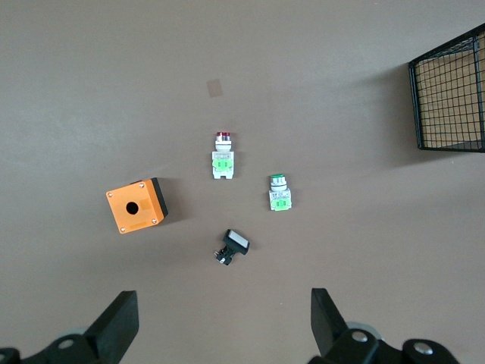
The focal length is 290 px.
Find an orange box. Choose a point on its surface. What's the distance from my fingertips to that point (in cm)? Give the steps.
Where the fingertips would meet: at (226, 296), depth: about 16.4 cm
Orange box: at (137, 204), depth: about 49.4 cm
Ahead = object depth - fingertip depth = 49.4 - 16.4 = 33.0 cm
Right of the fingertips: about -17.0 cm
Down from the fingertips: about -3.0 cm
Straight-line distance = sqrt(ahead^2 + right^2 + down^2) = sqrt(33.0^2 + (-17.0)^2 + (-3.0)^2) = 37.2 cm
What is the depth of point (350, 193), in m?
0.546
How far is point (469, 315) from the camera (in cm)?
57.7
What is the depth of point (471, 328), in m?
0.582
